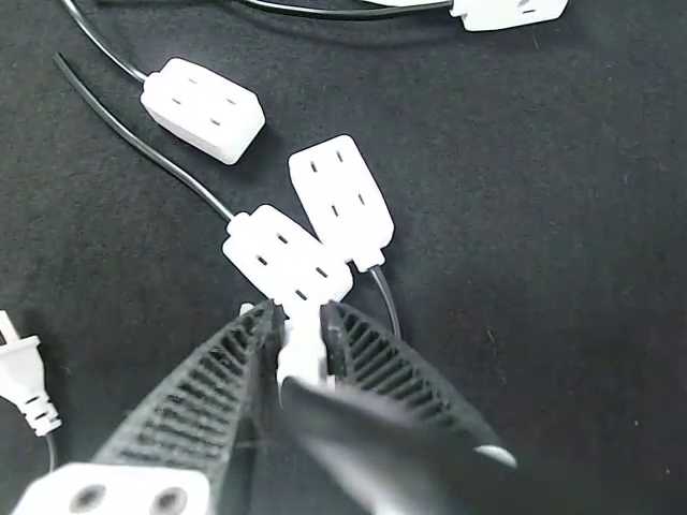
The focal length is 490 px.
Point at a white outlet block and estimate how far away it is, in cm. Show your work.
Pixel: (203, 109)
Edges: (148, 77), (255, 137)
Span in the image = sqrt((255 - 148)**2 + (137 - 77)**2) = 123 px
Real span ~ 5.5 cm
Distance = focal length * real span / span in the image = 490 * 5.5 / 123 = 21.9 cm
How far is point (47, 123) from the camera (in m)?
0.23
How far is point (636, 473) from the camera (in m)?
0.18
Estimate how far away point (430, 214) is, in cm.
21.2
